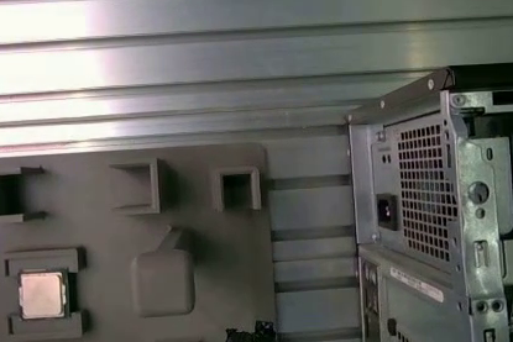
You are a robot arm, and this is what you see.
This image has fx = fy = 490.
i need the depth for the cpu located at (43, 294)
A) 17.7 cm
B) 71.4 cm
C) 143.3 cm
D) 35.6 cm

D

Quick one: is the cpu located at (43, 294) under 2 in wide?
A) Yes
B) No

A

